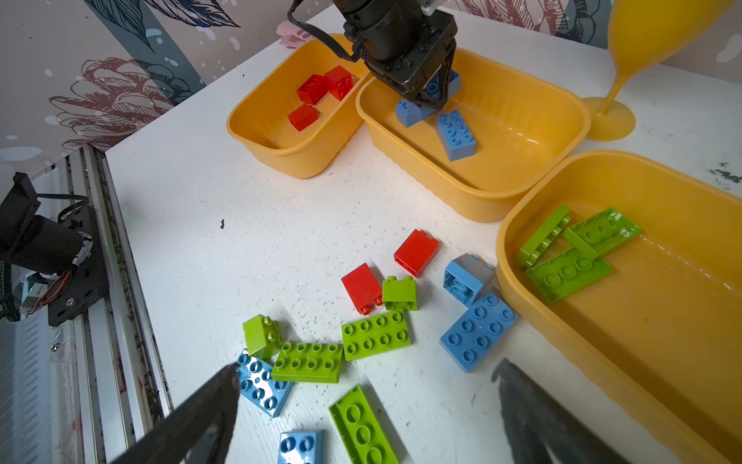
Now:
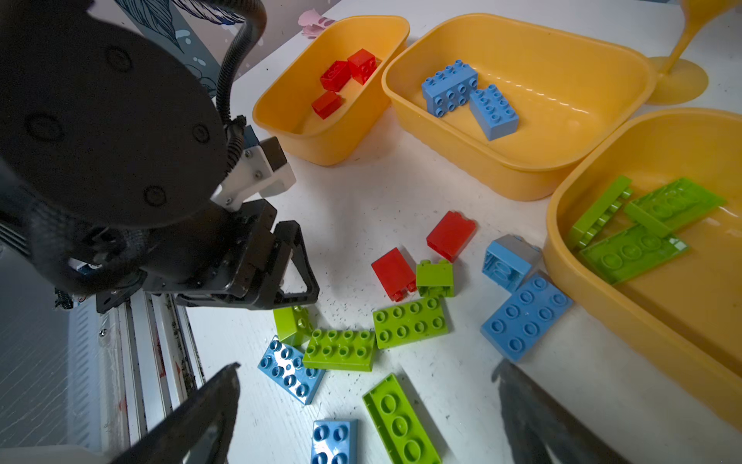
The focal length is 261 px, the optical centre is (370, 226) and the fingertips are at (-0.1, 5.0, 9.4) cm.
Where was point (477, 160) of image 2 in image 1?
[441, 183]
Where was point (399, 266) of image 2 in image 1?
[368, 281]
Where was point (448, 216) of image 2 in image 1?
[414, 234]
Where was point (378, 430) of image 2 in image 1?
[343, 439]
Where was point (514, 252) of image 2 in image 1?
[469, 272]
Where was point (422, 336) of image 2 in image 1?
[386, 348]
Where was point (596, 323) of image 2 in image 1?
[539, 335]
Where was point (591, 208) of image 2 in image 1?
[536, 232]
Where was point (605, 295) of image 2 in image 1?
[541, 314]
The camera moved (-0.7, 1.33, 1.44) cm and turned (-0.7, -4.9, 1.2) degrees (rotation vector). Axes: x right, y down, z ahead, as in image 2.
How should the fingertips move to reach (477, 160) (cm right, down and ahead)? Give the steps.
Same point in image 1: (441, 183)
Lens distortion: small
Corrected for the turn = (441, 183) rotated by (0.7, 4.9, -1.2) degrees = (465, 177)
Disparity in y = 177 - 160 = 17 px
Pixels from centre = 177 - 226 = -49 px
Depth = (focal length × move down - pixels from centre × move ahead) / disparity = (261 × 1.33 - (-49) × 1.44) / 17 = (347.13 - (-70.56)) / 17 = 417.69 / 17 = 24.6 cm
Right of the camera ≈ 10.1 cm
Down from the camera ≈ -5.9 cm
Offset = (right, down, depth) - fingertips = (10.1, -5.9, 24.6) - (-0.1, 5.0, 9.4) = (10.2, -10.9, 15.2) cm
If I closed now, would that point be between the fingertips? no
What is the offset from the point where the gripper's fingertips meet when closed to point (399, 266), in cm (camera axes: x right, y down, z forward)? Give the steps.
Same point in image 1: (368, 281)
Lens distortion: small, but non-square pixels can throw off triangulation
Depth by eye ≈ 25.5 cm
Right of the camera ≈ 2.9 cm
Down from the camera ≈ 3.6 cm
Offset = (right, down, depth) - fingertips = (2.9, 3.6, 25.5) - (-0.1, 5.0, 9.4) = (3.0, -1.4, 16.1) cm
If I closed now, would that point be between the fingertips? no
